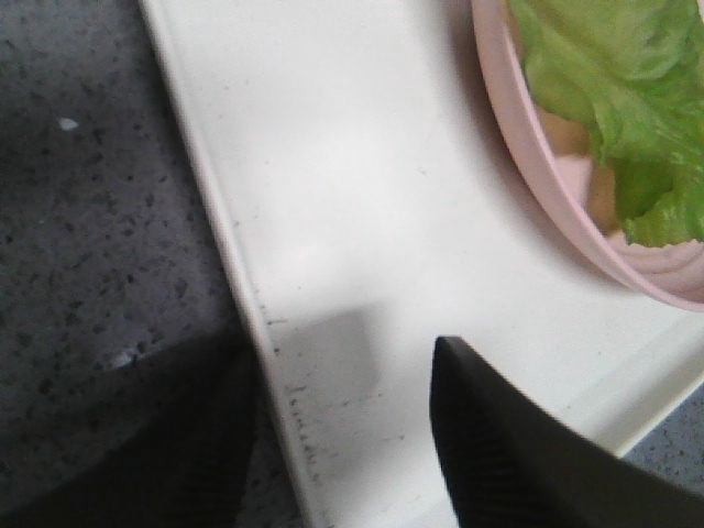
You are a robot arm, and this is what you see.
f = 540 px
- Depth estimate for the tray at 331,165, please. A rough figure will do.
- Roughly 14 cm.
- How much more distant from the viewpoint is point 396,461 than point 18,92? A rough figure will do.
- Roughly 4 cm.
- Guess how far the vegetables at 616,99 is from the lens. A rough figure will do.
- Roughly 17 cm.
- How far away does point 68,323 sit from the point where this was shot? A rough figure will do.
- Roughly 11 cm.
